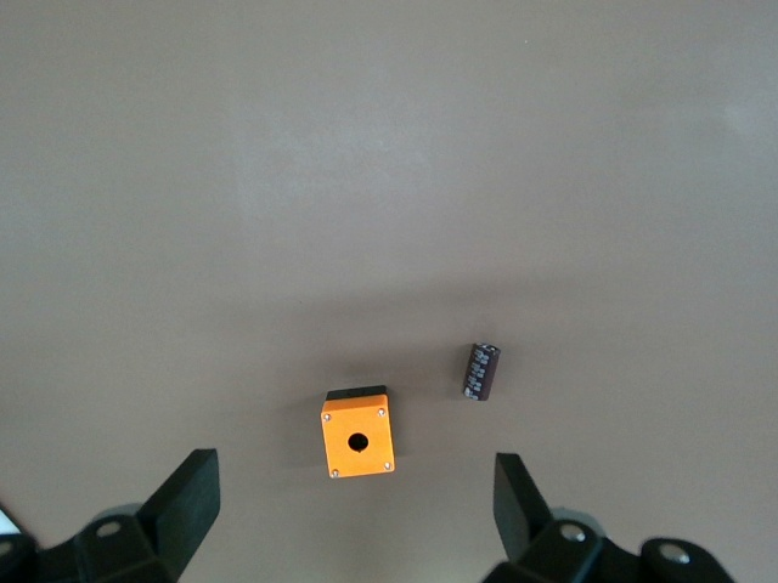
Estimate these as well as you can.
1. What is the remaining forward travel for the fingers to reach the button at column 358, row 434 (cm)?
34.3 centimetres
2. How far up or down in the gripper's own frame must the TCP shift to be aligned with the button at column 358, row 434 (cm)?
13.7 centimetres down
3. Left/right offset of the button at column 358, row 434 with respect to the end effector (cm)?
2.4 centimetres left
